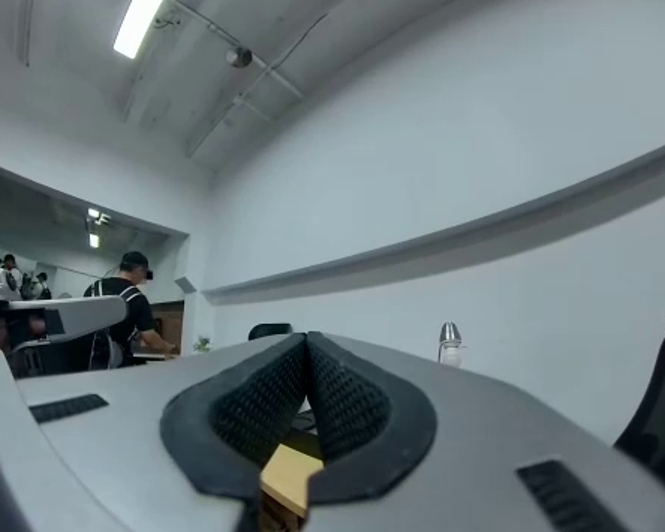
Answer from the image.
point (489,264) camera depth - 0.95 m
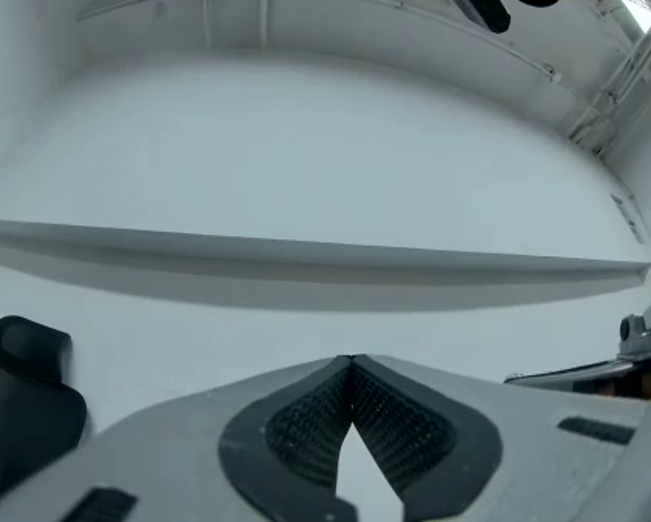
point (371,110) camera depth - 1.03 m
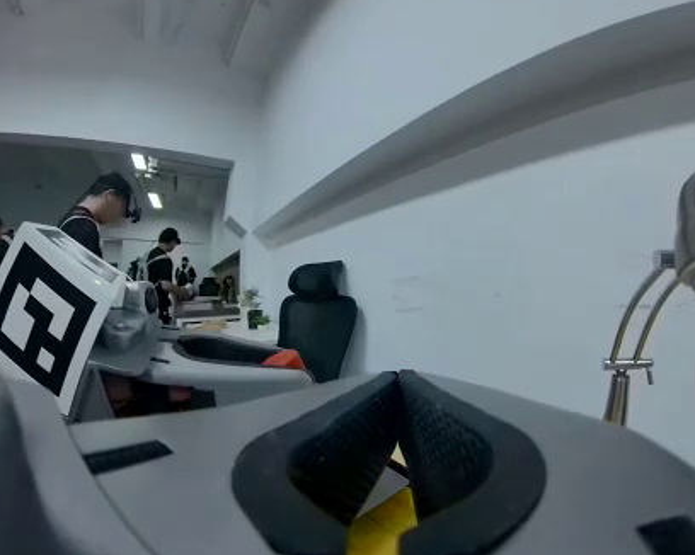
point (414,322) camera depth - 0.83 m
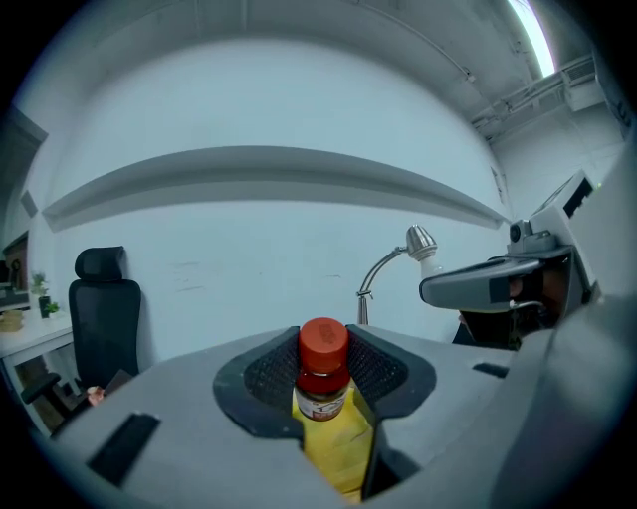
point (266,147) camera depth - 0.48 m
